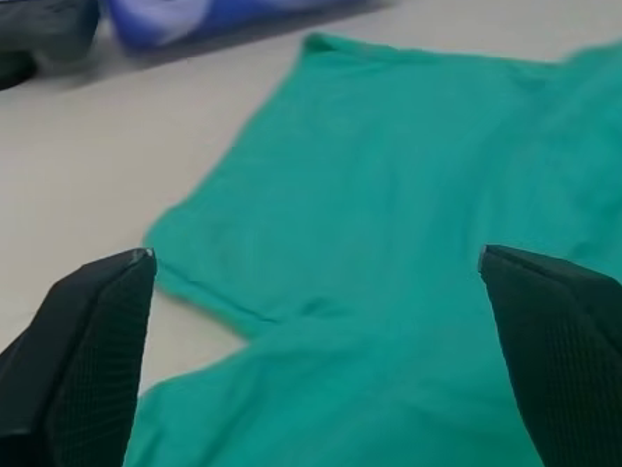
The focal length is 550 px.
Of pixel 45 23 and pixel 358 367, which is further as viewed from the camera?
pixel 45 23

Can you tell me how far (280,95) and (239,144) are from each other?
6.5 cm

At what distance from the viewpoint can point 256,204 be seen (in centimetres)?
28.8

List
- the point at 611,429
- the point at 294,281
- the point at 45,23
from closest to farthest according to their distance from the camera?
the point at 611,429, the point at 294,281, the point at 45,23

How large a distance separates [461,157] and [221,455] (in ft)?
0.662

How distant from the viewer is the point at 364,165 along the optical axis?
30.9 cm

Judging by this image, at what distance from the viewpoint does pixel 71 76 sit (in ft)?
1.445

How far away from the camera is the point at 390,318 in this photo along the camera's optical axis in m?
0.221

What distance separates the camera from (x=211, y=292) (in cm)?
24.0

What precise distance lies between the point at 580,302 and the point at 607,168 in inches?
9.24

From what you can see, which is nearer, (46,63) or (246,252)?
(246,252)

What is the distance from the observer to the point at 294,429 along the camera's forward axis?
0.186 metres

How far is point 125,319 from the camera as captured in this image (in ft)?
0.284

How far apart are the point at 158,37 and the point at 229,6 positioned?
0.207 feet

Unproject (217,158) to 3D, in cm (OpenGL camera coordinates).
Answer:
(-5.7, 4.5, -32.6)

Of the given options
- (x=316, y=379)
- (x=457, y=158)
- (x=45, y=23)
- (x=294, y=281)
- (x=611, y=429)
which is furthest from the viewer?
(x=45, y=23)

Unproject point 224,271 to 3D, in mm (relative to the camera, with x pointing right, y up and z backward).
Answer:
(-40, -18, -250)

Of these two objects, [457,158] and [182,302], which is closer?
[182,302]

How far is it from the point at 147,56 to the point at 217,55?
6.3 centimetres

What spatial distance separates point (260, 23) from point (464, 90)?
0.212m

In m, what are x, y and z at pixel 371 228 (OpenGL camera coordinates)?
(0.028, 0.003, -0.267)

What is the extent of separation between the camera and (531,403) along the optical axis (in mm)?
91

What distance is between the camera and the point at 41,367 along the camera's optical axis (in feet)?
0.209
